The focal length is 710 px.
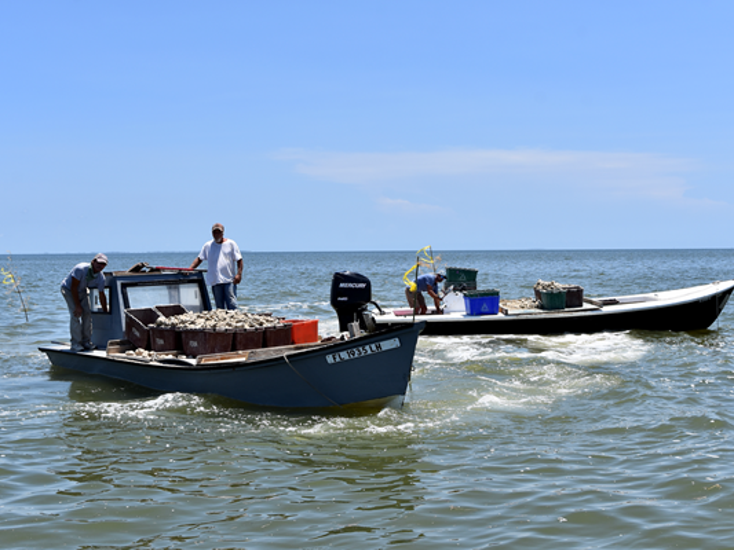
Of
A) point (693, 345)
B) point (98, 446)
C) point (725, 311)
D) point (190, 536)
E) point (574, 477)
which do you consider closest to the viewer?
point (190, 536)

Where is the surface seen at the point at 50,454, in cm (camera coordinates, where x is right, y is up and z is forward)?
(-358, -204, 803)

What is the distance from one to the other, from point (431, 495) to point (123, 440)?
4.09 metres

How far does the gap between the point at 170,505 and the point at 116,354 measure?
18.8 feet

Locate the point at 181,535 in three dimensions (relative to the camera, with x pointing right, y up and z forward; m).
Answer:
(-1.49, -2.10, 5.68)

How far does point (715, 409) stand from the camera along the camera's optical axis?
952 cm

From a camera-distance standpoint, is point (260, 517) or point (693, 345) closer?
point (260, 517)

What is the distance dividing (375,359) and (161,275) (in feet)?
16.7

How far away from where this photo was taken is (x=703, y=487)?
6.48 meters

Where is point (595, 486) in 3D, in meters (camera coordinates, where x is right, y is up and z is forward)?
(2.12, -1.96, 6.52)

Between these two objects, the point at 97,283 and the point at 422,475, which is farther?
the point at 97,283

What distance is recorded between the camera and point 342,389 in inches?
364

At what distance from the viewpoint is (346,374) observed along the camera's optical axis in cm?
911

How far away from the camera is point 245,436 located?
27.9 feet

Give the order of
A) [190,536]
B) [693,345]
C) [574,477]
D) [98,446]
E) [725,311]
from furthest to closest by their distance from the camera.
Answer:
[725,311] > [693,345] > [98,446] > [574,477] > [190,536]

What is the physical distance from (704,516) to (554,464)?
1.62m

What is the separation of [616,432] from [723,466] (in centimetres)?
149

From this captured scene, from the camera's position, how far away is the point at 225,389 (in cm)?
976

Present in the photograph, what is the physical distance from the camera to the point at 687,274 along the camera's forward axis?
210 ft

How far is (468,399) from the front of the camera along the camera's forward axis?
34.1 feet

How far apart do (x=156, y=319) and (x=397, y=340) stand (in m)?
5.09

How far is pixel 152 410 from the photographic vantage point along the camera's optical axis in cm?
989
